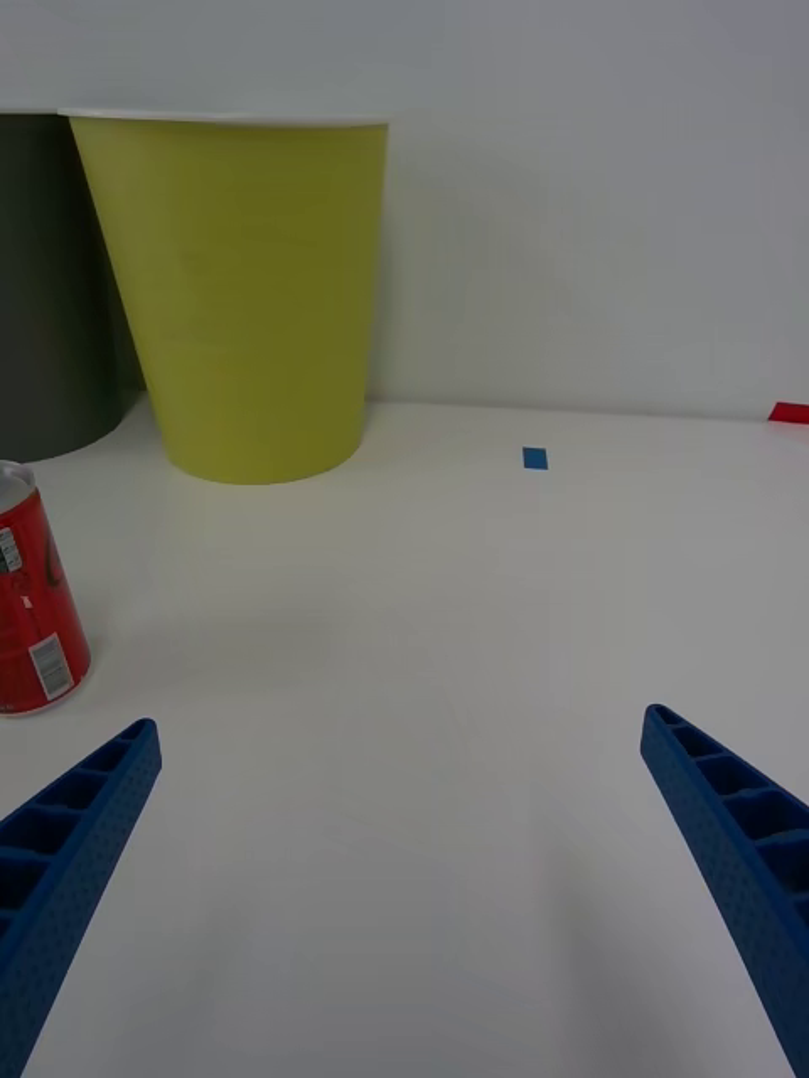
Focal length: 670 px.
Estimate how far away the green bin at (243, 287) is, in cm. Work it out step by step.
Actual span ≈ 22.6 cm
Edge pixels: (220, 482), (228, 125)
Span in the image = sqrt((228 - 220)^2 + (482 - 125)^2) = 357 px
Distance = focal length * actual span / span in the image = 670 * 22.6 / 357 = 42.4 cm
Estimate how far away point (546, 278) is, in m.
0.549
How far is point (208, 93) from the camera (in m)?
0.492
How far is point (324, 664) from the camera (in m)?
0.328
